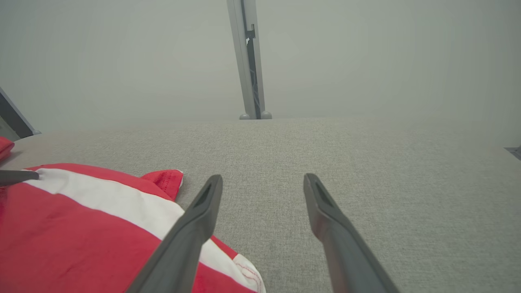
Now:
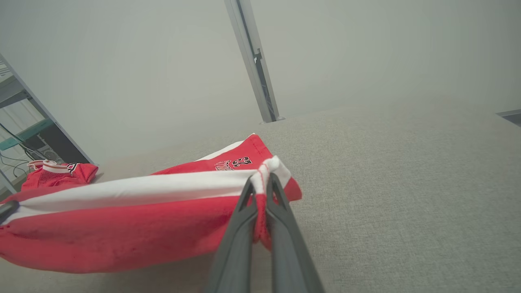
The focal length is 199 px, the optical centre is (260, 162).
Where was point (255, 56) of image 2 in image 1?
[247, 34]
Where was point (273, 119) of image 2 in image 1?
[257, 112]
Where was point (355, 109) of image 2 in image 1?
[362, 124]
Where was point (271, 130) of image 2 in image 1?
[253, 132]
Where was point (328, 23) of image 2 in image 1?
[340, 12]
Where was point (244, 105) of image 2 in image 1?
[226, 90]
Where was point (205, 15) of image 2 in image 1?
out of view
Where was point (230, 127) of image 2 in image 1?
[206, 113]
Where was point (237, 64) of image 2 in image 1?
[223, 39]
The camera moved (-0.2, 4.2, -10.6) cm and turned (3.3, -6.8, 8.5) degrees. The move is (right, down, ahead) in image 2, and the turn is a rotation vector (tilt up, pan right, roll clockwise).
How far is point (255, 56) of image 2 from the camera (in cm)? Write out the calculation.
Match in image 1: (247, 34)
Lens distortion: small
With the camera's turn undone = (247, 34) rotated by (-3.3, 6.8, -8.5) degrees = (253, 52)
Shift in y = 52 − 56 = -4 px, too small to triangulate
Estimated depth ≈ 70.3 cm
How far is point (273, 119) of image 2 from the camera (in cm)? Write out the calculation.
Match in image 1: (257, 112)
Lens distortion: small
With the camera's turn undone = (257, 112) rotated by (-3.3, 6.8, -8.5) degrees = (274, 123)
Shift in y = 123 − 119 = 4 px, too small to triangulate
Estimated depth ≈ 82.5 cm
